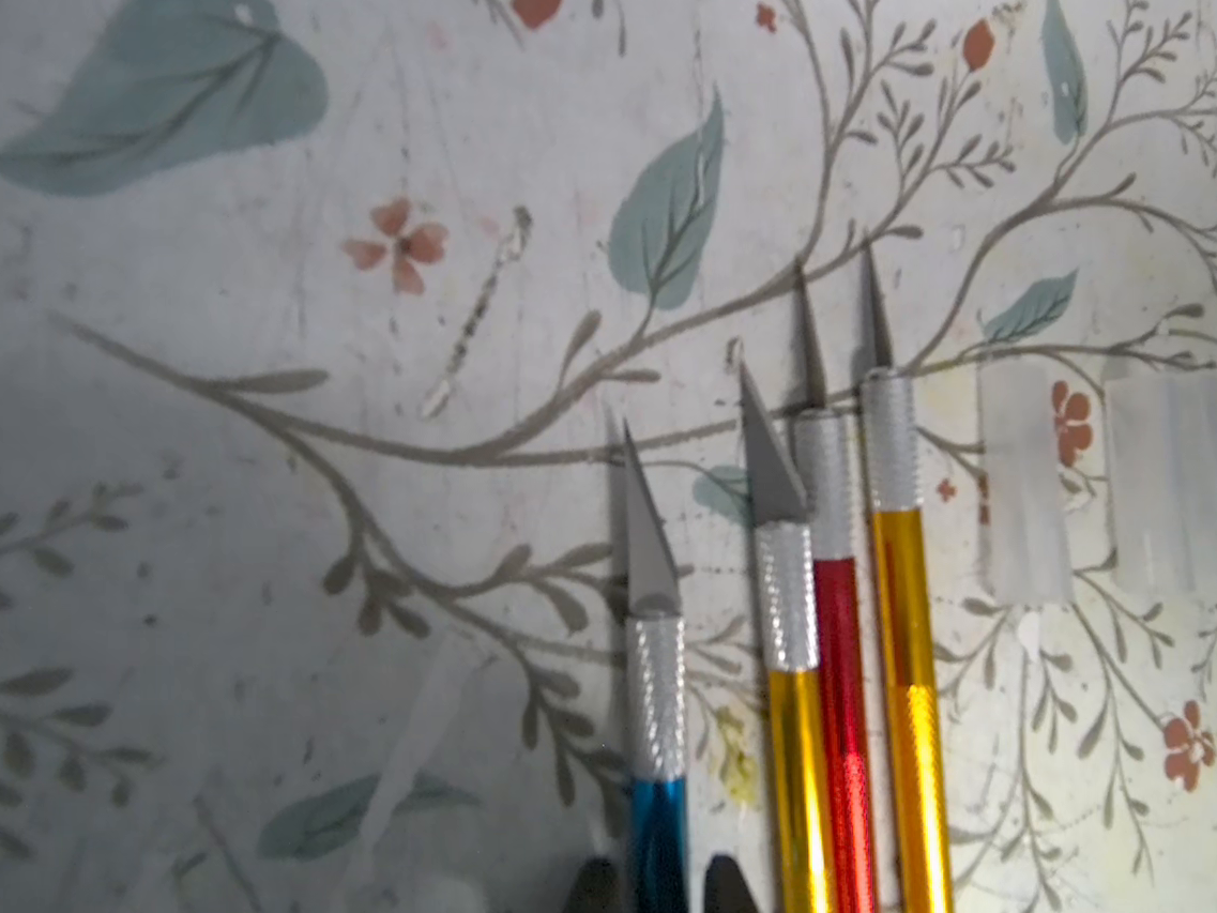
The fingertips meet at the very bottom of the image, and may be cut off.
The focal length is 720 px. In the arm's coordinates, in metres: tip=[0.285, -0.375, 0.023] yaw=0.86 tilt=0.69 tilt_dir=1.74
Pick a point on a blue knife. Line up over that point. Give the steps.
Blue knife: at (655, 800)
Where the gripper would land: (652, 893)
Error right in the picture: about 0.000 m
Error up in the picture: about 0.012 m
Picture right, in the arm's axes = (cos(yaw), sin(yaw)) = (cos(0.86), sin(0.86)) = (0.652, 0.758)
Picture up, in the arm's axes = (-sin(yaw), cos(yaw)) = (-0.758, 0.652)
Move = error right * picture right + error up * picture up = 0.000 * (0.652, 0.758) + 0.012 * (-0.758, 0.652) = (-0.009, 0.008) m
Target = tip + move = (0.285, -0.375) + (-0.009, 0.008) = (0.276, -0.367) m
Distance to move = sqrt((-0.009)^2 + 0.008^2) = 0.012 m
Already lined up (within 0.02 m)? 0.012 < 0.02, so yes
